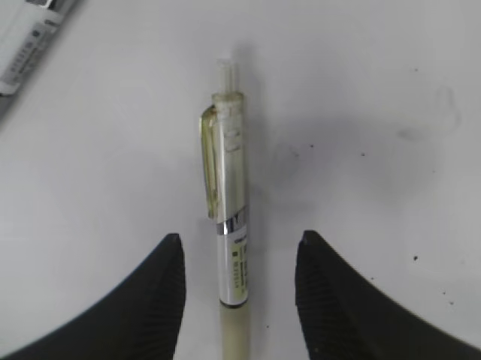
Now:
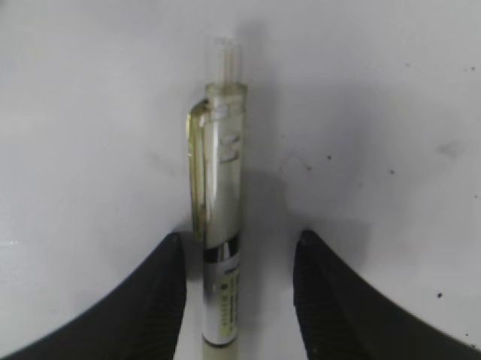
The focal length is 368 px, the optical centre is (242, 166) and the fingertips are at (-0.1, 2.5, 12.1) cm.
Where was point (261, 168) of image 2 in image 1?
[258, 157]
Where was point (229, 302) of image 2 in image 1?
[240, 267]
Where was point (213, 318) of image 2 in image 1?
[227, 281]
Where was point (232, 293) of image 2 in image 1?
[242, 260]
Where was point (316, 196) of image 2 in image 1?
[304, 177]
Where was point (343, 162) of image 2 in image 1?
[323, 149]
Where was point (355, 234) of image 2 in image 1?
[336, 205]
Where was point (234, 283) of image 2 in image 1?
[243, 252]
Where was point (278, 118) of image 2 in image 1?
[269, 117]
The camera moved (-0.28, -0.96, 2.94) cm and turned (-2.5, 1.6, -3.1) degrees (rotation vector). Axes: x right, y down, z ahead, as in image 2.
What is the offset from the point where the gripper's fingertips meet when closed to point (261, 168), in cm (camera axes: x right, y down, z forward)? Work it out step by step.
In image 1: (258, 157)
Lens distortion: small
With the camera's turn undone = (258, 157) rotated by (2.5, -1.6, 3.1) degrees = (249, 142)
Shift in y = 142 − 168 = -26 px
Pixels from centre = 142 − 166 = -24 px
Depth = (focal length × move down − pixels from centre × move ahead) / shift = (368 × (-0.96) − (-24) × 2.94) / (-26) = (-353.28 − (-70.56)) / (-26) = -282.72 / (-26) = 10.9 cm
Right of the camera = (x − centre x) × depth / focal length = (261 − 242) × 10.9 / 368 = 0.6 cm
Down from the camera = (y − centre y) × depth / focal length = (168 − 166) × 10.9 / 368 = 0.1 cm
From the fingertips = (right, down, depth) − fingertips = (0.6, 0.1, 10.9) − (-0.1, 2.5, 12.1) = (0.7, -2.4, -1.2) cm
Would closing now pinch that exact spot? no
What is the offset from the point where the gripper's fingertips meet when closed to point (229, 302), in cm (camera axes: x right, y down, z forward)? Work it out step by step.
In image 1: (240, 267)
Lens distortion: small
With the camera's turn undone = (240, 267) rotated by (2.5, -1.6, 3.1) degrees = (225, 249)
Shift in y = 249 − 302 = -53 px
Pixels from centre = 249 − 166 = 83 px
Depth = (focal length × move down − pixels from centre × move ahead) / shift = (368 × (-0.96) − 83 × 2.94) / (-53) = (-353.28 − 244.02) / (-53) = -597.3 / (-53) = 11.3 cm
Right of the camera = (x − centre x) × depth / focal length = (229 − 242) × 11.3 / 368 = -0.4 cm
Down from the camera = (y − centre y) × depth / focal length = (302 − 166) × 11.3 / 368 = 4.2 cm
From the fingertips = (right, down, depth) − fingertips = (-0.4, 4.2, 11.3) − (-0.1, 2.5, 12.1) = (-0.3, 1.7, -0.8) cm
Would closing now pinch that exact spot? maybe
